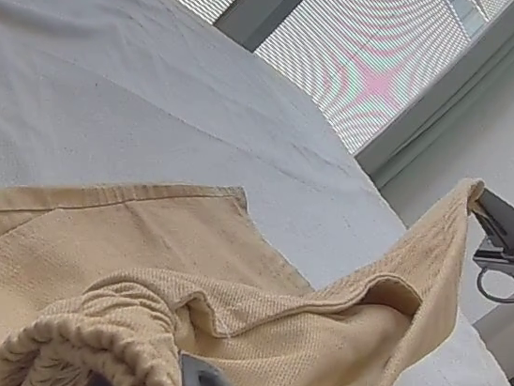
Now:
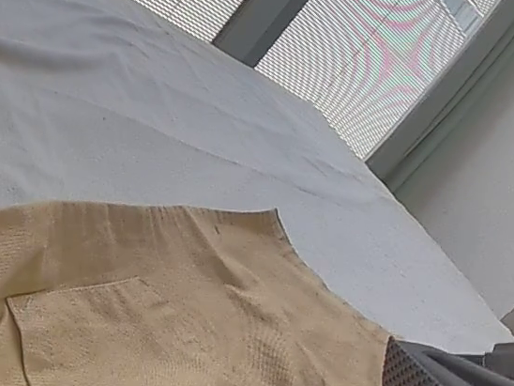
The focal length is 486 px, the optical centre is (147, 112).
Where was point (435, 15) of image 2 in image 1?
[441, 16]
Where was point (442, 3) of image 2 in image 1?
[450, 5]
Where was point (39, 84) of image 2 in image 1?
[38, 45]
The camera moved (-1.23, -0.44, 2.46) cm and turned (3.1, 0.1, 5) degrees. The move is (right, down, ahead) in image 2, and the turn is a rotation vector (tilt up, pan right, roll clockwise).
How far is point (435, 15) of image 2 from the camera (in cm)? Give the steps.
In image 1: (441, 16)
Lens distortion: too large to triangulate
Depth ~ 176.1 cm
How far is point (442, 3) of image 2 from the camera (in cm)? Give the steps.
In image 1: (450, 5)
Lens distortion: too large to triangulate
Depth ~ 174.0 cm
